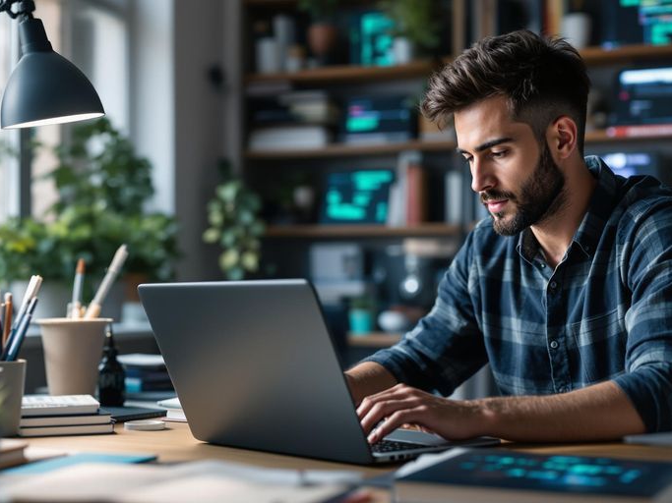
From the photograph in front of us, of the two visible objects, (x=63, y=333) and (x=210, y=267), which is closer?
(x=63, y=333)

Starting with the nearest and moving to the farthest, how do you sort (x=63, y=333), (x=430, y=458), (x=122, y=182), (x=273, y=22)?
(x=430, y=458)
(x=63, y=333)
(x=122, y=182)
(x=273, y=22)

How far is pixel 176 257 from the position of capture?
3.42m

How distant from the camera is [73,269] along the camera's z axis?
2.80 m

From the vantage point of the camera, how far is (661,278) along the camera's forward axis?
142 cm

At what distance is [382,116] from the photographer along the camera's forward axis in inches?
155

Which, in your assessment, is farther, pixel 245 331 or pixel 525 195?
pixel 525 195

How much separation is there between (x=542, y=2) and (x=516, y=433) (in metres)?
2.84

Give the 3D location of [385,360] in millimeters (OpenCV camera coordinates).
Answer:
(84, 186, 1683)

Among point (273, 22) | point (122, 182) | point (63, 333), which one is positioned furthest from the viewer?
point (273, 22)

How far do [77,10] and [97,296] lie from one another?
2.21 m

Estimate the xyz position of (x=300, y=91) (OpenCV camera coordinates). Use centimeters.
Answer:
(-15, -68, 420)

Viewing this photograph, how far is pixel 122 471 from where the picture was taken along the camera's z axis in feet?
3.02

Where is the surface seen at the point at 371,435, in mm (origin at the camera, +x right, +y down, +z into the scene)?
(44, 228, 1215)

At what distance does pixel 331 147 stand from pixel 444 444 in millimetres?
2830

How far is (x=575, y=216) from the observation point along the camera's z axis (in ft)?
5.87

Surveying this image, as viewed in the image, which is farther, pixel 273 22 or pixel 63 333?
pixel 273 22

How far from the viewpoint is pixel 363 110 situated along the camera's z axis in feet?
13.0

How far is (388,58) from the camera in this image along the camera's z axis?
155 inches

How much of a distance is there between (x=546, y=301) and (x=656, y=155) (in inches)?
82.2

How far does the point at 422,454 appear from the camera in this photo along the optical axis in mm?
1157

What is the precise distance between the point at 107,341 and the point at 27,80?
0.47 metres

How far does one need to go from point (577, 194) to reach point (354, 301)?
217 centimetres
